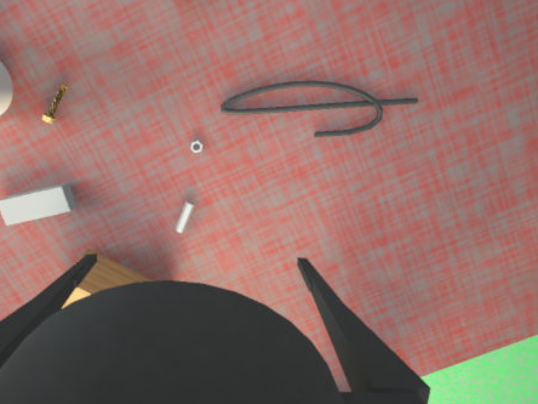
how far left right up down to get on the bolt
Reply in plain English.
Adjust 13.3 centimetres to the left and 7.1 centimetres up.
Fingertips to the block at pixel (36, 204), what's the distance? Reply in plain English.
The block at pixel (36, 204) is 20.1 centimetres away.
Left/right offset of the driver bit with respect to the end effector? Reply in plain English.
My estimate is 2.3 centimetres to the left.
